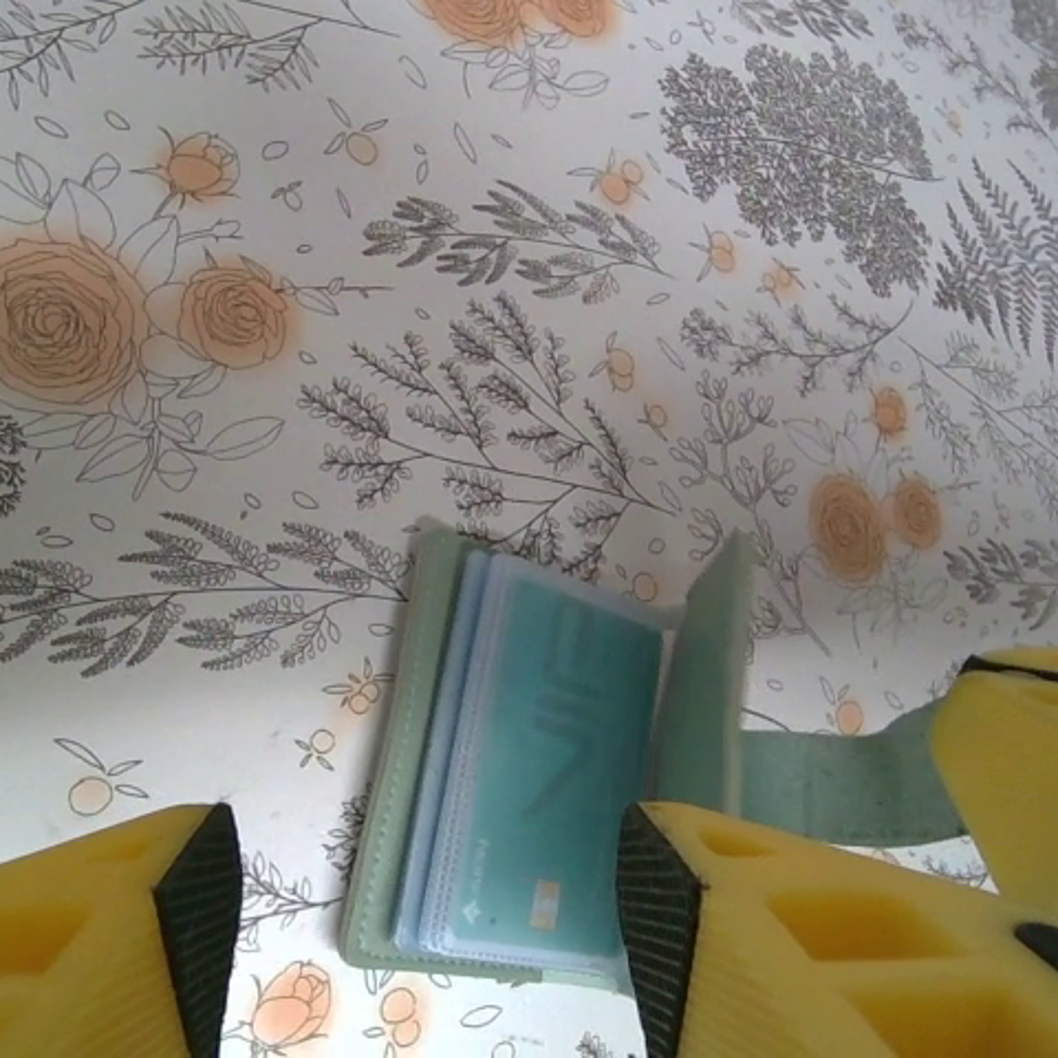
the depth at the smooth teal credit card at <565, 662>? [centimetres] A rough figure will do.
Around 22 centimetres.
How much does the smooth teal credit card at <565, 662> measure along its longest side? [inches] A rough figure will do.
I'd guess 4 inches.
